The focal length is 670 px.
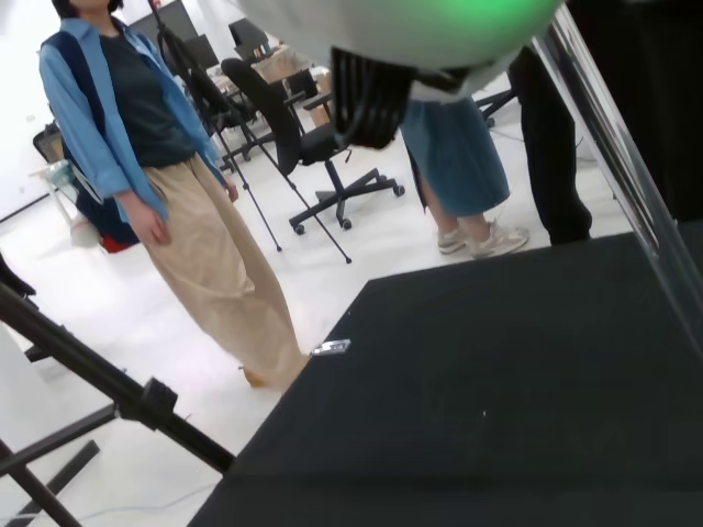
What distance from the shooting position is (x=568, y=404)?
496 millimetres

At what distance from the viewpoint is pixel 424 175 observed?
8.488ft

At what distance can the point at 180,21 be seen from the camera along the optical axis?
8.592 m

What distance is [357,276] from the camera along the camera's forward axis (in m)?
2.894

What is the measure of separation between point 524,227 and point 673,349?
222.2 centimetres

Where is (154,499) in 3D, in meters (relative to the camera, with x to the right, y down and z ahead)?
(-0.604, 0.708, 2.039)

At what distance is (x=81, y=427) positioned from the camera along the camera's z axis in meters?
0.605

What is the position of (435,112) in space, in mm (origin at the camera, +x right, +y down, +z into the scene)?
(285, -539, 2374)

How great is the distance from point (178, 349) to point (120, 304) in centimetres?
114.1

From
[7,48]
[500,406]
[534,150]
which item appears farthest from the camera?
[7,48]

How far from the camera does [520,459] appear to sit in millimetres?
466

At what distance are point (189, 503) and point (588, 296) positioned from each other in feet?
5.394

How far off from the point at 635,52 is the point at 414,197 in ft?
6.784

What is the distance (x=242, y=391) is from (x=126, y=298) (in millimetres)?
1910

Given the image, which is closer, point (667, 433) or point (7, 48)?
point (667, 433)

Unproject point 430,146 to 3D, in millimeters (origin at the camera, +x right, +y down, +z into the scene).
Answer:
(274, -432, 2447)

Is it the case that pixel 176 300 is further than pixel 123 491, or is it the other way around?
pixel 176 300

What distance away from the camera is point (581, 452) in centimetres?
44.9

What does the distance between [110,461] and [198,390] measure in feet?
1.310

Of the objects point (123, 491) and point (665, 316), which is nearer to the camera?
point (665, 316)

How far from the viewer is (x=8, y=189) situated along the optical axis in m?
7.841

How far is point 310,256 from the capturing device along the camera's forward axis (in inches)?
132.96

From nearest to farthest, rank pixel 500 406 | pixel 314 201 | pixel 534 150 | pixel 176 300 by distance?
pixel 500 406, pixel 534 150, pixel 176 300, pixel 314 201
